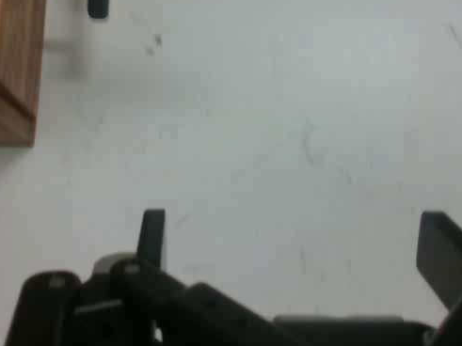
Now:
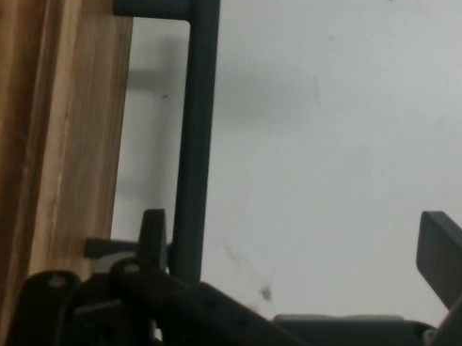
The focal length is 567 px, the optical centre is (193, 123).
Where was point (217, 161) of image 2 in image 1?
out of view
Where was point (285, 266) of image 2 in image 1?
[173, 16]
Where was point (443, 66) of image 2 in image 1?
out of view
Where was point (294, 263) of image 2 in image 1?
[179, 14]
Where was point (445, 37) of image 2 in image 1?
out of view
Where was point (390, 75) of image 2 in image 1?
out of view
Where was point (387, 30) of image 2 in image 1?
out of view
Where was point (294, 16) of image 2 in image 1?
out of view
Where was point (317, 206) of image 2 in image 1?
out of view
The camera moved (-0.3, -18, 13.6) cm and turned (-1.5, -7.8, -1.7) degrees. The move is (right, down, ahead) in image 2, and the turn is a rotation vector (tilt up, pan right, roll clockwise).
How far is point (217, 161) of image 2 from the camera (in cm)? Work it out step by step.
Match in image 1: out of view, so can't triangulate
Estimated depth ≈ 34.1 cm
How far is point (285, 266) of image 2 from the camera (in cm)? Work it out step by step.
Match in image 1: (173, 16)
Lens distortion: small
Without the rotation = (173, 16) rotated by (1.5, 7.8, 1.7) degrees = (254, 1)
Shift in y = 1 - 266 = -265 px
Pixels from centre = 1 - 123 = -122 px
Depth = (focal length × move down - pixels from centre × move ahead) / shift = (567 × (-18) - (-122) × 13.6) / (-265) = (-10206 - (-1659.2)) / (-265) = -8546.8 / (-265) = 32.3 cm
